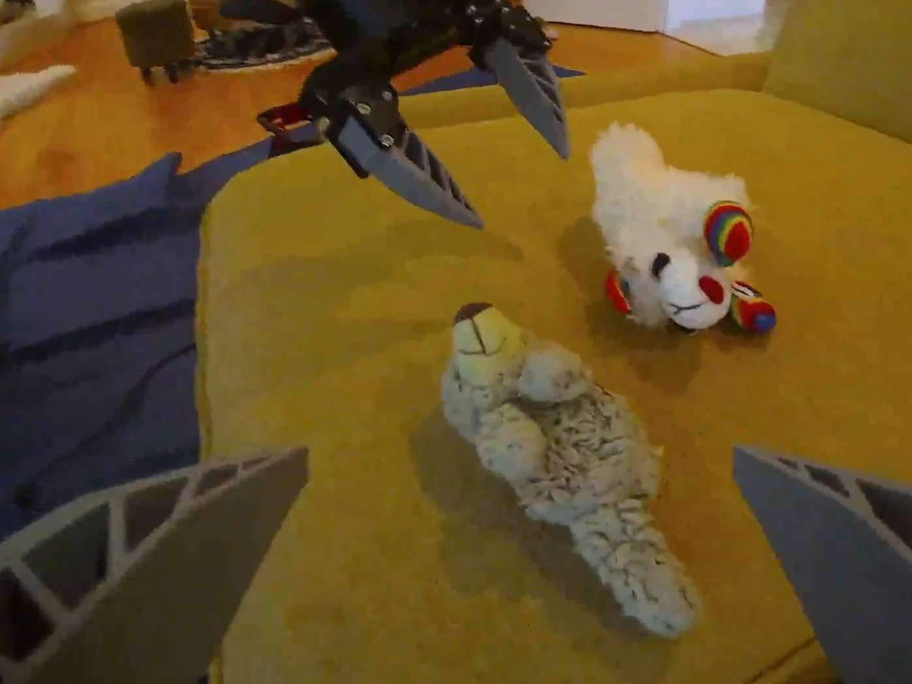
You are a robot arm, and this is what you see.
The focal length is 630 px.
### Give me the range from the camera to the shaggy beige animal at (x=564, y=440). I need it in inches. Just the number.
9.4

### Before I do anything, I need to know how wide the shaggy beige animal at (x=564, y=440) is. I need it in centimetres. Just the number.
5.5

